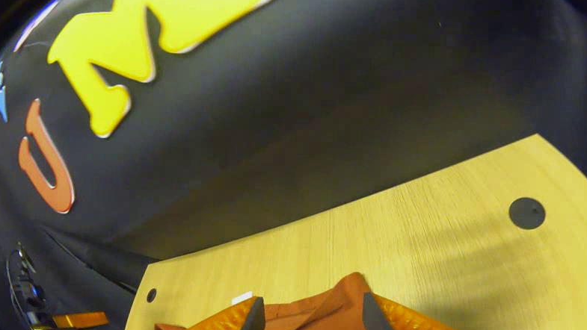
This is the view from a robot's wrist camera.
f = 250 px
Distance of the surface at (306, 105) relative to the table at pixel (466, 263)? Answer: ~32.1 cm
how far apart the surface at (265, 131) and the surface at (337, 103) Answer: ~10.0 cm
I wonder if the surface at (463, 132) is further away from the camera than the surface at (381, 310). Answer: yes
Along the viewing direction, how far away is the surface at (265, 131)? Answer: ~31.0 cm
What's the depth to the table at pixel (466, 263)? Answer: ~24.1 cm
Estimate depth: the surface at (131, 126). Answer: ~29.0 cm
